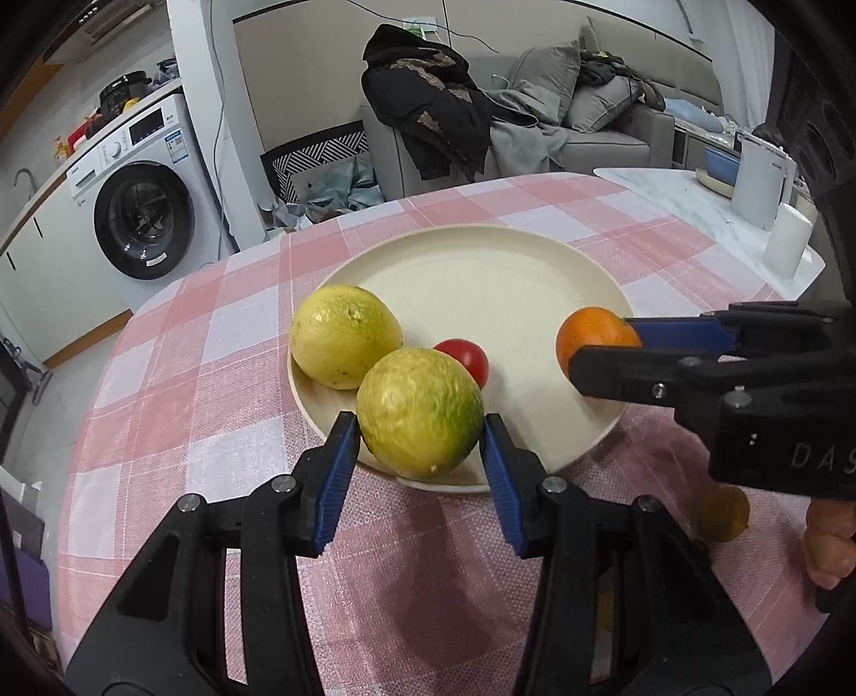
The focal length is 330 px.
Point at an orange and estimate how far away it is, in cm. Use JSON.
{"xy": [589, 325], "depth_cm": 11.7}
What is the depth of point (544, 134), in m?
0.977
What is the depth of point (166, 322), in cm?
27.2
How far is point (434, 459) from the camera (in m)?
0.096
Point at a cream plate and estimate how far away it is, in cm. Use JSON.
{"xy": [501, 288], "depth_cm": 22.0}
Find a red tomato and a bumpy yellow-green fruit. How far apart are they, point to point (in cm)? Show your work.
Red tomato: pixel (468, 354), depth: about 14.9 cm
Bumpy yellow-green fruit: pixel (343, 330), depth: about 14.6 cm
Gap across the image: about 5.8 cm
Depth gap = 14.9 - 14.6 = 0.3 cm
Straight-line distance = sqrt(gap across the image^2 + depth gap^2) = sqrt(5.8^2 + 0.3^2) = 5.8 cm
